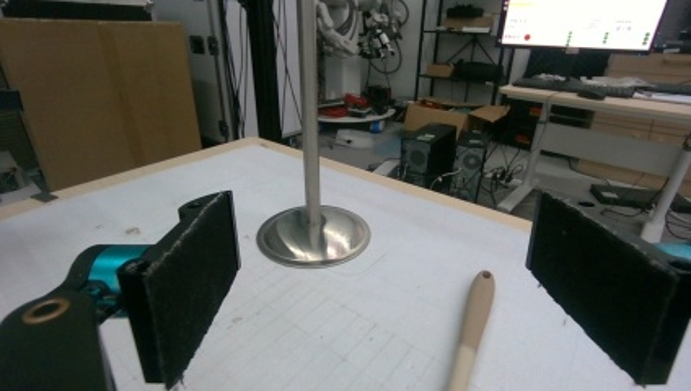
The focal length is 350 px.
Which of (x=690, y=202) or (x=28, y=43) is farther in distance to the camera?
(x=690, y=202)

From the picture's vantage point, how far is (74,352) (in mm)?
47

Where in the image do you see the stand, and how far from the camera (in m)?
(313, 233), 0.449 m

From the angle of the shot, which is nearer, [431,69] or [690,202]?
[690,202]

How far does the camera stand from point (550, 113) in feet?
6.034

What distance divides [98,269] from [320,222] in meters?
0.395

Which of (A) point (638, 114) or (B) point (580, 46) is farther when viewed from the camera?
(B) point (580, 46)

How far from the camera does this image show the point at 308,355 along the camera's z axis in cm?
29.5

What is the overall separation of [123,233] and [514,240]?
1.677ft

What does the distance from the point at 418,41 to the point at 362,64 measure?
573mm

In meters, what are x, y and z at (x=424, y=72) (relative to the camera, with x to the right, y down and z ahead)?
(0.714, -1.107, 3.158)

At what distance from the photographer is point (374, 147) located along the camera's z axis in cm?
271.0

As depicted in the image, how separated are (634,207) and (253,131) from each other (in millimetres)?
1925

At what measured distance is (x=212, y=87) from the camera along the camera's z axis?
2272 millimetres

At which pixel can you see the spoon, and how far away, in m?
(471, 321), 0.313 m

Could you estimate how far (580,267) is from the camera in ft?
0.255

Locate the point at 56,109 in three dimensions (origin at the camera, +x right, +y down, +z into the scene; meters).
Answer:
(-1.370, -0.409, 1.665)

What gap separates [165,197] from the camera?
565 millimetres

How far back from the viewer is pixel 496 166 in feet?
7.302
